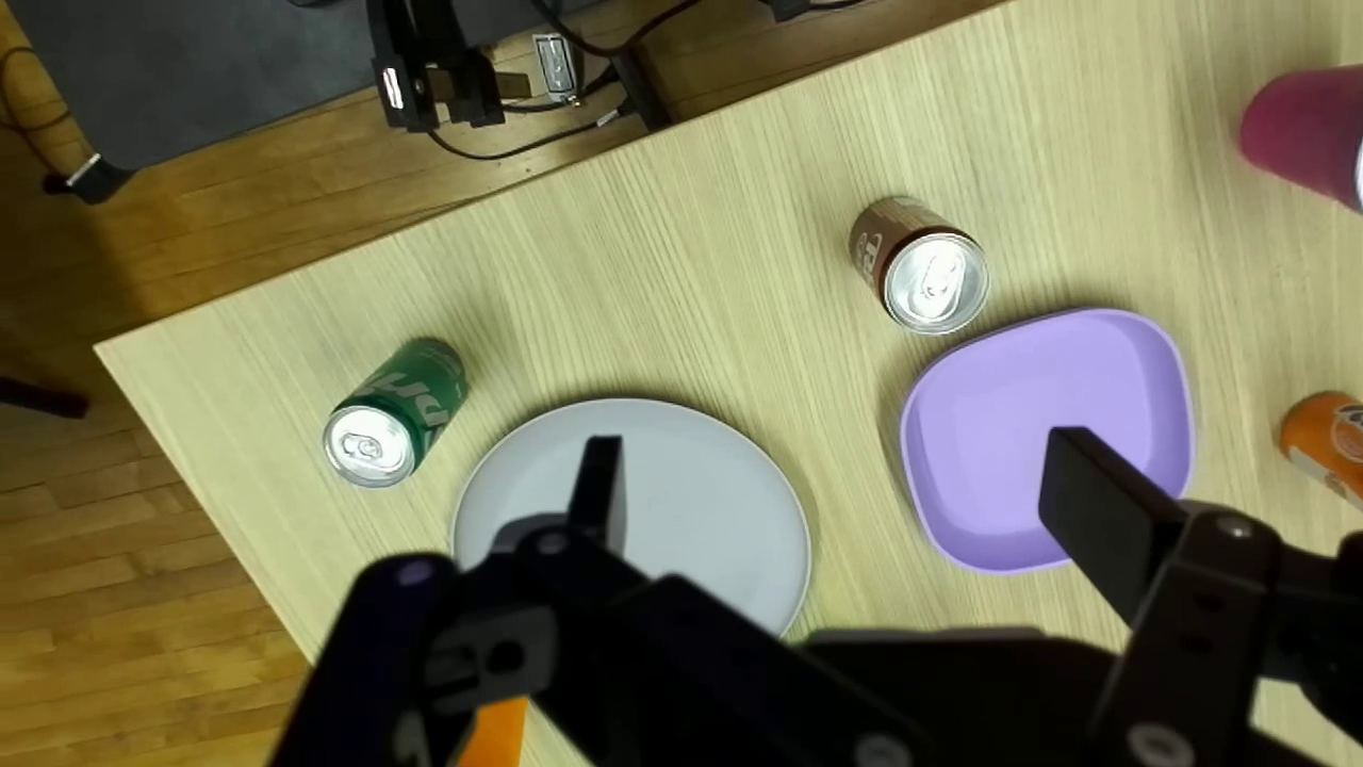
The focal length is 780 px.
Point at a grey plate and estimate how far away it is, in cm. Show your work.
Location: (692, 491)
Edge pixels: (477, 465), (810, 537)
Span in the image = √((810 − 477)² + (537 − 465)²) = 341 px
Real span ≈ 24.9 cm
Depth = focal length × real span / span in the image = 780 × 24.9 / 341 = 57.0 cm
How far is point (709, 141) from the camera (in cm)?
48.1
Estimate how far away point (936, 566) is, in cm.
58.8
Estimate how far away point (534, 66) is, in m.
1.25
